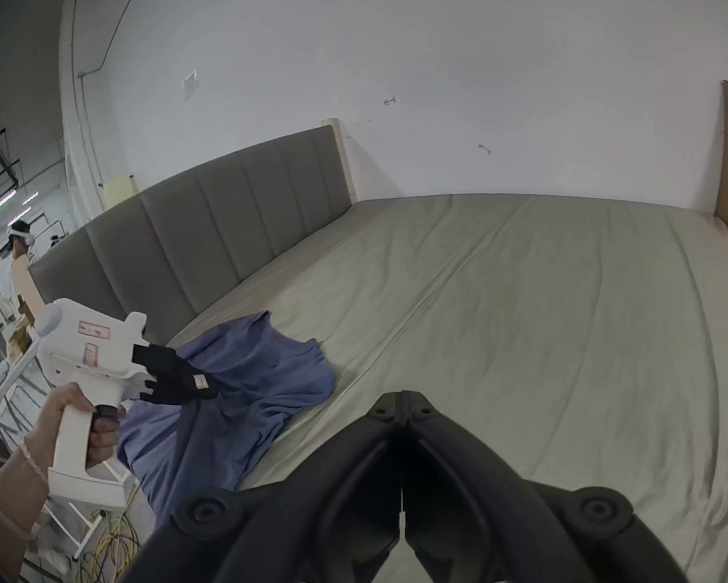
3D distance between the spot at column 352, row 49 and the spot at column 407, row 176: 579 mm.
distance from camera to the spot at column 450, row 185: 986 mm.
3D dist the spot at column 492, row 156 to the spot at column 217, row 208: 896 mm.
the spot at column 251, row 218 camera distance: 799 mm.
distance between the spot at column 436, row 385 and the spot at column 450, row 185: 863 mm.
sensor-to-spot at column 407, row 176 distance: 1059 mm.
